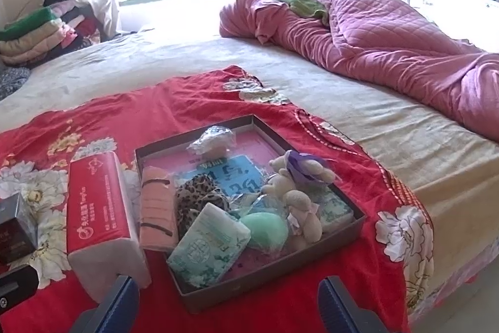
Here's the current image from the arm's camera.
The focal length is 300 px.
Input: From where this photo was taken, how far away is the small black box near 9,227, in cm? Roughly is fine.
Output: roughly 36 centimeters
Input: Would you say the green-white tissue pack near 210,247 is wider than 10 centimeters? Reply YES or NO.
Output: NO
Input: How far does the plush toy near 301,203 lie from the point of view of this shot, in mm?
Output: roughly 317 millimeters
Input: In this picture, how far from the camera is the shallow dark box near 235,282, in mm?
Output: roughly 291 millimeters
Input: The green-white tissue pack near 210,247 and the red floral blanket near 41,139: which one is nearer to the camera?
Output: the green-white tissue pack
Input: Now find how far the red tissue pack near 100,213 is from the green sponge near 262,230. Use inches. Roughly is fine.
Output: roughly 7 inches
